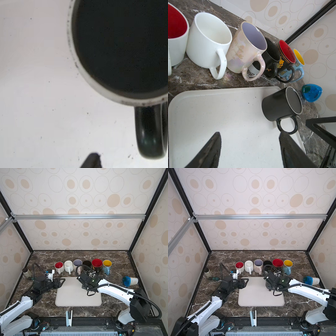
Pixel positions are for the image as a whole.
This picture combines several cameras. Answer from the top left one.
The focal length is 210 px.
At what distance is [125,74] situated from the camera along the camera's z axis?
111 mm

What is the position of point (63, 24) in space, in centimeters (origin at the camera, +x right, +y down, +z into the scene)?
(-2.0, -5.9, 23.0)

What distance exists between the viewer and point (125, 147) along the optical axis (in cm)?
22.0

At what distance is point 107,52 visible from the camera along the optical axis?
0.11 m

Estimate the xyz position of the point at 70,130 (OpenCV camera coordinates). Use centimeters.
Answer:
(-1.0, 4.4, 24.3)

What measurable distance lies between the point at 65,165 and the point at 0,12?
172 millimetres

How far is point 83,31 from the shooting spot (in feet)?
0.39

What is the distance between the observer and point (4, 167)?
285 millimetres

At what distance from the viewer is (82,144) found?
24.0 centimetres

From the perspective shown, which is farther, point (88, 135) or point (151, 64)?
point (88, 135)

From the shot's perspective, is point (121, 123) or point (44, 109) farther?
point (44, 109)

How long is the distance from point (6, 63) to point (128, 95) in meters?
0.19

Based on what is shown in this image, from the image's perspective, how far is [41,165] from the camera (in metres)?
0.26

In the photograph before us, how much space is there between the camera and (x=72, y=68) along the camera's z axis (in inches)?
9.17

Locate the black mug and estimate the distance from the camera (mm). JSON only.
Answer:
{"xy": [139, 23], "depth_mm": 104}

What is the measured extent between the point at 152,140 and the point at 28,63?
17.1 centimetres

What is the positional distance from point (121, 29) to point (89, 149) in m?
0.16

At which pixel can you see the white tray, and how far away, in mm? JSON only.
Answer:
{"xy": [6, 84], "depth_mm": 270}

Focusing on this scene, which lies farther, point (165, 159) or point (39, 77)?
point (39, 77)
